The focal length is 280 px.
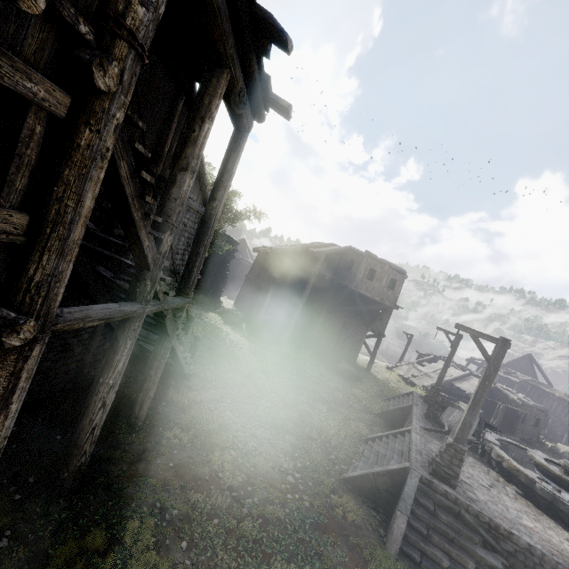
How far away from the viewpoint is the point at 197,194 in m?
11.4

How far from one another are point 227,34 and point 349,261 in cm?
2004

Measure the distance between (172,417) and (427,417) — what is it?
1232cm

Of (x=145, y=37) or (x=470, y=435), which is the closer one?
(x=145, y=37)

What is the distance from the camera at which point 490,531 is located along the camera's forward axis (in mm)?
7605

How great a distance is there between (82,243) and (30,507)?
4.86 m

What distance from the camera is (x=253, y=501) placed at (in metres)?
7.04

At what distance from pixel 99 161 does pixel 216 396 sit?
32.4 ft

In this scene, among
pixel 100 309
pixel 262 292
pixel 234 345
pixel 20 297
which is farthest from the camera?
pixel 262 292

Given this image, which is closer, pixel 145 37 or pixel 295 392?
pixel 145 37

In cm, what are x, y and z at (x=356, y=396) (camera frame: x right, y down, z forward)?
(470, 723, 1844)

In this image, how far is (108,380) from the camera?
538 centimetres

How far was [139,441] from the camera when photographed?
23.7 ft

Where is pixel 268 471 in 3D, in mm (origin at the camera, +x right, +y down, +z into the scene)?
(-479, 5453, 8289)

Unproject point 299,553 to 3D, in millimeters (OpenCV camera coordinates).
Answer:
(320, 5875, 6215)

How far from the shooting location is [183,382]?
1115cm

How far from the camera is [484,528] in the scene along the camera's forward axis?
7.66 metres

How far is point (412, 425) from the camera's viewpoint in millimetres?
12352

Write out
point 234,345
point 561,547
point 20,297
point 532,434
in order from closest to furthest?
1. point 20,297
2. point 561,547
3. point 234,345
4. point 532,434

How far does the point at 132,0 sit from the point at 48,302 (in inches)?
131

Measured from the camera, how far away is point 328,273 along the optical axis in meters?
23.7

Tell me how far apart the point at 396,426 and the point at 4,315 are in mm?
17716

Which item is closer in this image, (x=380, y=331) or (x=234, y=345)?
(x=234, y=345)
